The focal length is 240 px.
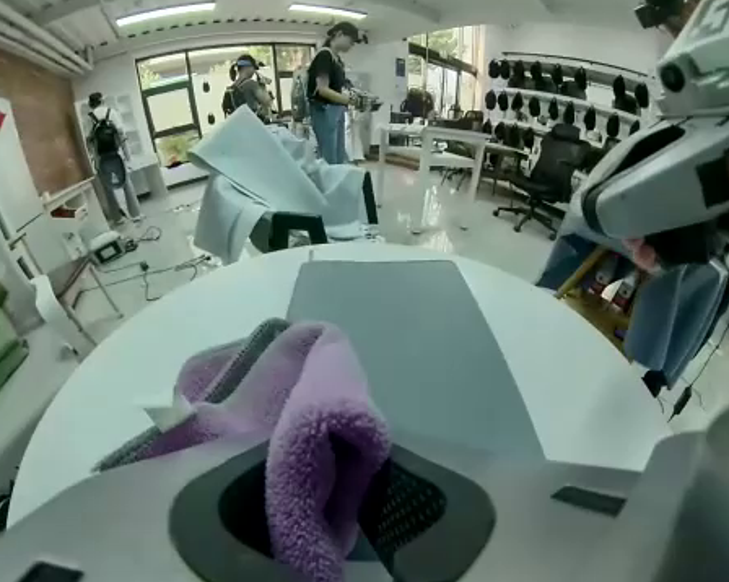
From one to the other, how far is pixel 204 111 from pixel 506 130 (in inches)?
199.01

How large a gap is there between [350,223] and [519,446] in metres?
0.835

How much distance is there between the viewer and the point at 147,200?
312.0 centimetres

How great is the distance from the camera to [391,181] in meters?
3.319

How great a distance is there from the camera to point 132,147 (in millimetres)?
2671

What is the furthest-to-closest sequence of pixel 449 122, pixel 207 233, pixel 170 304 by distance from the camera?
1. pixel 449 122
2. pixel 207 233
3. pixel 170 304

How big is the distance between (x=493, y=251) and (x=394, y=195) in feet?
4.499

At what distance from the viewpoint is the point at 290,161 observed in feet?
2.183

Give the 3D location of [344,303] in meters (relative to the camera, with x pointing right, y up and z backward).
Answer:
(-0.015, -0.009, -0.189)

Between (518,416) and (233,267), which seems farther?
(233,267)

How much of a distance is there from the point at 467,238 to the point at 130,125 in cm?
517.6

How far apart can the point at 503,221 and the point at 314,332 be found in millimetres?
2736

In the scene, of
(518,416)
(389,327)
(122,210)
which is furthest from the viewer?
(122,210)

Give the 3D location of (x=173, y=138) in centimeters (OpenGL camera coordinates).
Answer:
(-350.7, 302.1, -340.7)

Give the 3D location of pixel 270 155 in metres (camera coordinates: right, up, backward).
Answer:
(-0.254, 0.394, -0.619)

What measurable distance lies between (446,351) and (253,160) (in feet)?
2.195

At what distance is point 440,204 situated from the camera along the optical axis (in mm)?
2617

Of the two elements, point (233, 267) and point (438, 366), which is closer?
point (438, 366)

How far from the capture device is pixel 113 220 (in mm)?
2424

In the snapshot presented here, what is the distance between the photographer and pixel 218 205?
48.9cm

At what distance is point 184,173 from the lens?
3502 mm

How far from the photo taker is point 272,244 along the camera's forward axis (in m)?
0.535

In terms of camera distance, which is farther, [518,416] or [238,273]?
[238,273]
